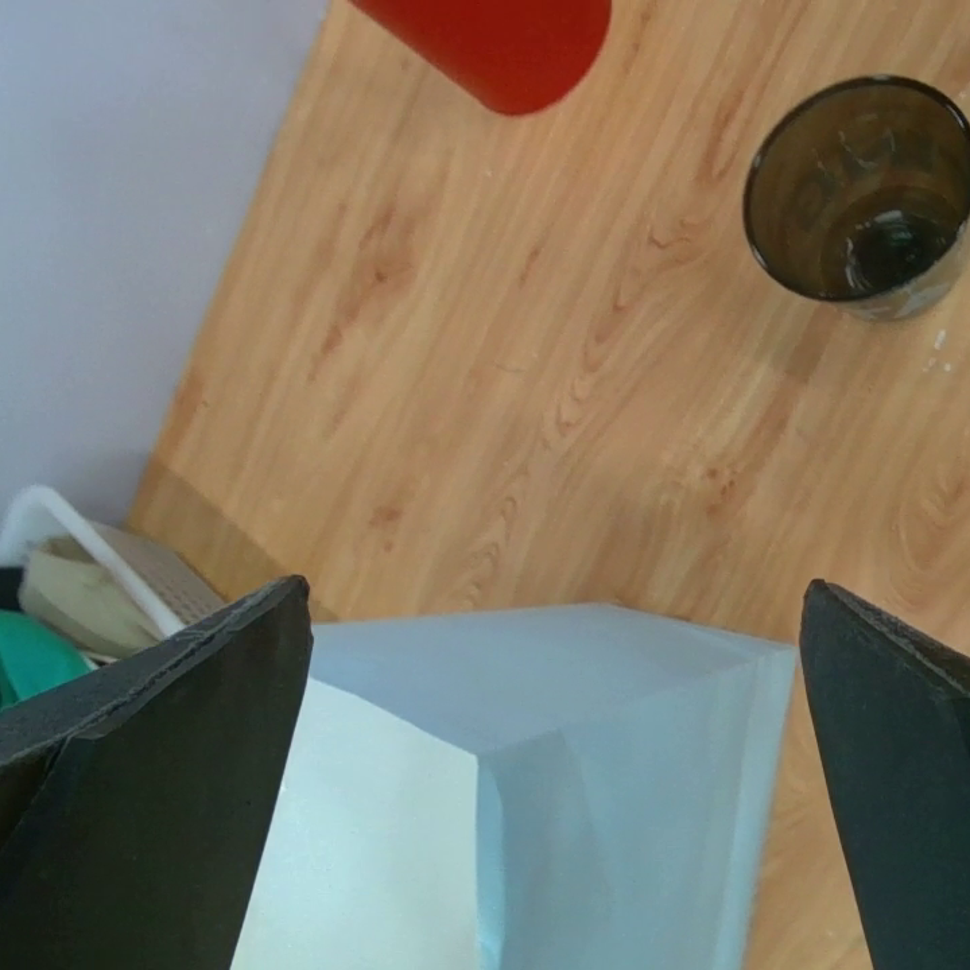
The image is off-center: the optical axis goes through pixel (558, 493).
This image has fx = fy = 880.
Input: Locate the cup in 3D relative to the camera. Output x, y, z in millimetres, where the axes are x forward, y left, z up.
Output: (413, -144, 142)
